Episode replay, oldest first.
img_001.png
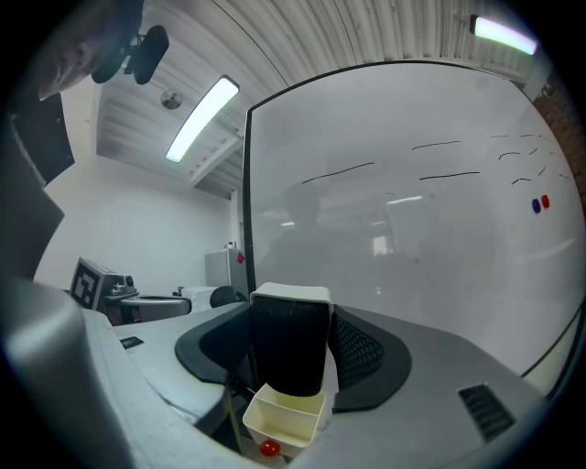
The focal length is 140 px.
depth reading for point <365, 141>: 8.0 in
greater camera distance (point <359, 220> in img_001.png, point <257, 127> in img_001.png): Point <257, 127> in img_001.png
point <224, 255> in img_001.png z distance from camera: 82.1 in
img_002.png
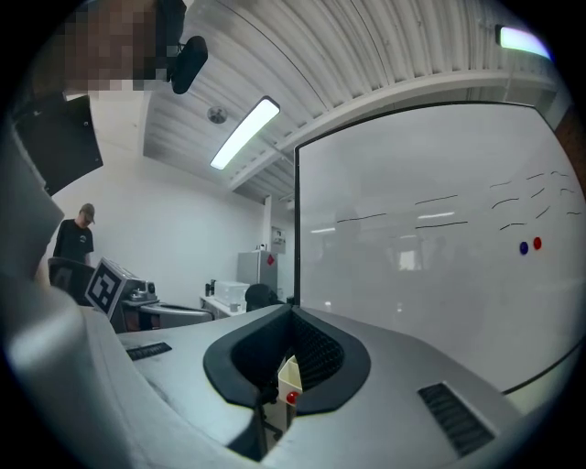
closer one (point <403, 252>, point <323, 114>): Point <403, 252>
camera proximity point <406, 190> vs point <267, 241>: Point <406, 190>
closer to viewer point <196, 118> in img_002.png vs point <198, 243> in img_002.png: Point <196, 118> in img_002.png
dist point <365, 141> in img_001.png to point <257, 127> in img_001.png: 11.5 in
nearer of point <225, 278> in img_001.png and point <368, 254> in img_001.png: Point <368, 254> in img_001.png
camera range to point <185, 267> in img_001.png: 76.5 in
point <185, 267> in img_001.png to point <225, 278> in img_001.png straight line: 29.5 in
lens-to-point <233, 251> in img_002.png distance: 104.0 in
